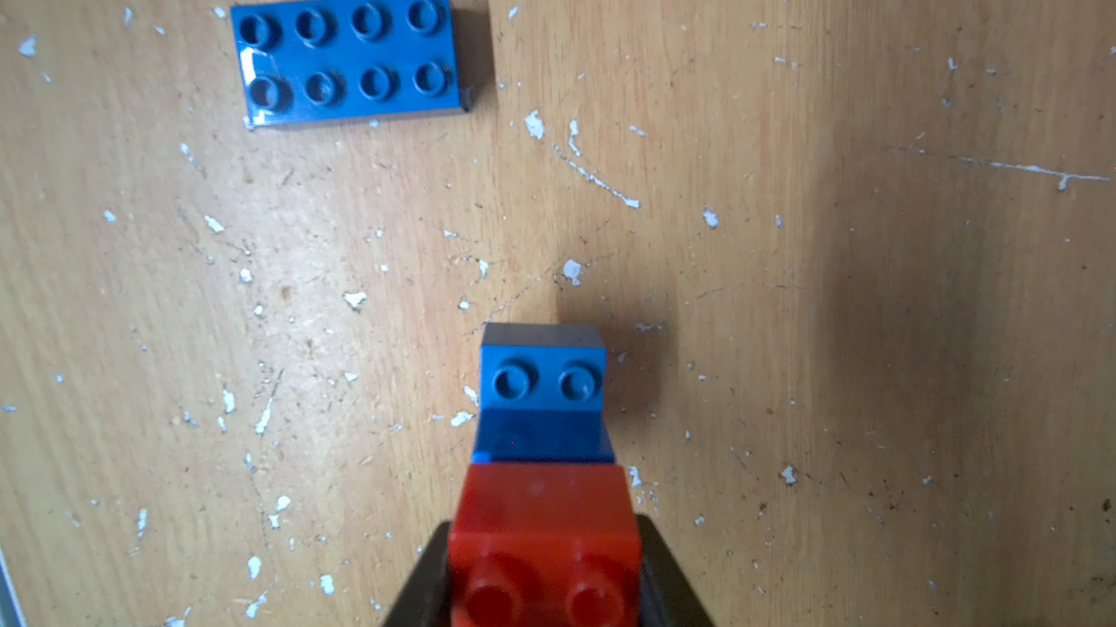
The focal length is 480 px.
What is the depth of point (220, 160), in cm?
16.3
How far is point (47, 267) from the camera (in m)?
0.168
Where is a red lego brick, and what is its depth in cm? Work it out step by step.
Location: (543, 532)
Edges: (452, 583), (637, 583)
Apparent size = 637 − 452 = 185 px
True size ≈ 2.9 cm
Depth = focal length × true size ÷ apparent size = 480 × 2.9 ÷ 185 = 7.5 cm
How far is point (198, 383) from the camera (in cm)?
17.7
